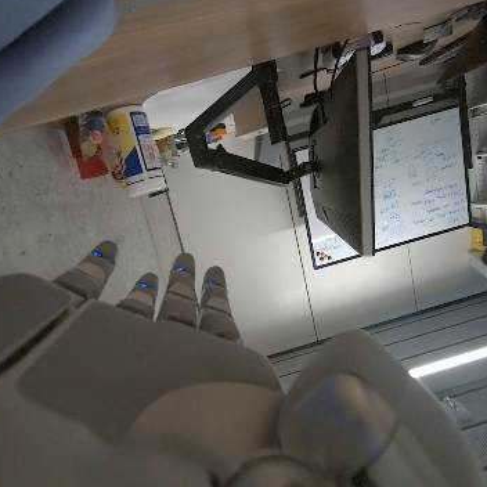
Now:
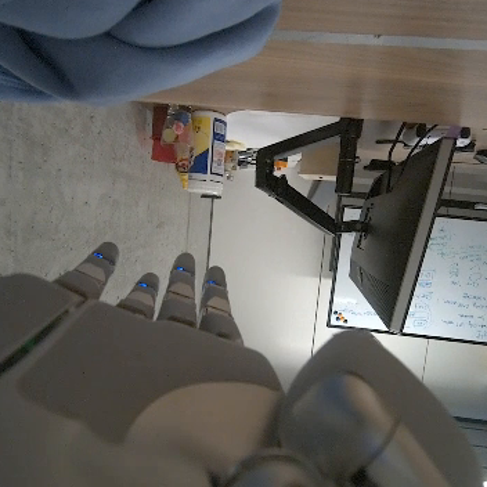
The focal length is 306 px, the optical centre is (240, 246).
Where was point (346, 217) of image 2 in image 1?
[299, 161]
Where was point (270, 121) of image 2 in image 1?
[191, 93]
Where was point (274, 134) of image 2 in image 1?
[200, 106]
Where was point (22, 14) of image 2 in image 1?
out of view
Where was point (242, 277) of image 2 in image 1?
[218, 253]
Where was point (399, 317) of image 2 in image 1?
[368, 240]
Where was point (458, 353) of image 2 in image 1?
[436, 245]
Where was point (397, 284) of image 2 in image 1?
[357, 210]
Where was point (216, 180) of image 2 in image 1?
[155, 175]
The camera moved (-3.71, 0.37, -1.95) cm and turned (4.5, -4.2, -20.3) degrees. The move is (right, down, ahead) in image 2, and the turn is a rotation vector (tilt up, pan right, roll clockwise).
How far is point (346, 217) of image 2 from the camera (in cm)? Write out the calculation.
Match in image 1: (299, 161)
Lens distortion: small, but non-square pixels can throw off triangulation
Estimated depth ≈ 199.6 cm
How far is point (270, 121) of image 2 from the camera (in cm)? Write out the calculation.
Match in image 1: (191, 93)
Lens distortion: small, but non-square pixels can throw off triangulation
Estimated depth ≈ 88.1 cm
